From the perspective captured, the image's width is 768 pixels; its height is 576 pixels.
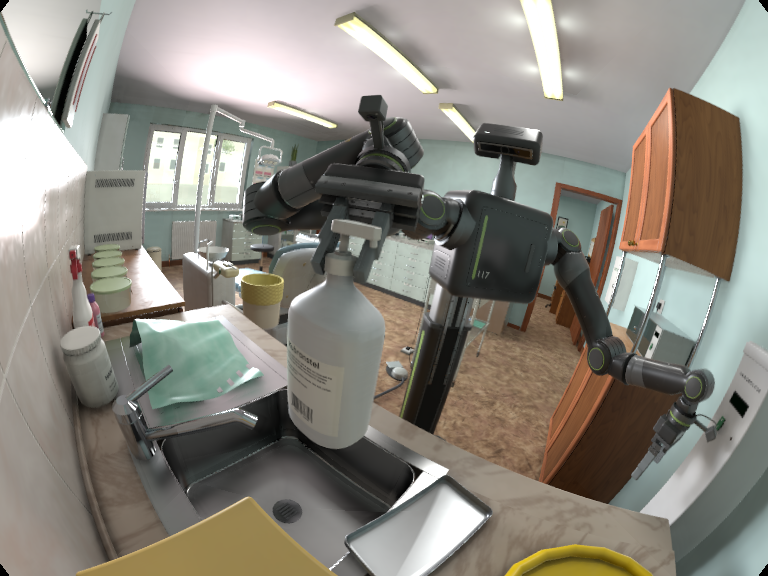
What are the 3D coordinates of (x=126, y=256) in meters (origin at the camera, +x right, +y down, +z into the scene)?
(-1.397, -0.171, 1.092)

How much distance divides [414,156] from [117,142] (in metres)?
3.048

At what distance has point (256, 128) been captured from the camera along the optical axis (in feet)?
13.743

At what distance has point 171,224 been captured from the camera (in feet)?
11.623

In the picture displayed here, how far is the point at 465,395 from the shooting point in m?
2.071

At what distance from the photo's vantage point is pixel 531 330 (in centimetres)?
379.1

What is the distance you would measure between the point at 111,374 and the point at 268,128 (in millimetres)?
5325

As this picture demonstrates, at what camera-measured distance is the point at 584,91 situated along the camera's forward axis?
1.379 m

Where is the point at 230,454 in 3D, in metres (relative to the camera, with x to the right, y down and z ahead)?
(-0.332, 0.360, 0.480)

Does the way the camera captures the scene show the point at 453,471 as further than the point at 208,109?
No

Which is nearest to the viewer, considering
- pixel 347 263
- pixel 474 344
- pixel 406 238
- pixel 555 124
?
pixel 347 263

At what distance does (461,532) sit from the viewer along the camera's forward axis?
0.979ft

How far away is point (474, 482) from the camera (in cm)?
40.0

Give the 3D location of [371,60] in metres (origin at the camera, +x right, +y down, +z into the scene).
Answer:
(-0.102, -1.863, 1.812)

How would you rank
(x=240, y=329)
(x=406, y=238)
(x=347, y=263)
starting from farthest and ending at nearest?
(x=406, y=238)
(x=240, y=329)
(x=347, y=263)

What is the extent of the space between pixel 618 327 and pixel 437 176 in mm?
3439

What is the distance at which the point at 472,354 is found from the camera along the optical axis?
279.5 centimetres

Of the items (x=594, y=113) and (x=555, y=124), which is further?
(x=555, y=124)

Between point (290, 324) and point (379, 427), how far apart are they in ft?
1.185

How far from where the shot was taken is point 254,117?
3705 mm

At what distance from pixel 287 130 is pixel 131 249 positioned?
4.323m

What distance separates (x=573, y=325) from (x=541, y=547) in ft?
15.005

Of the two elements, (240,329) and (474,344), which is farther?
(474,344)
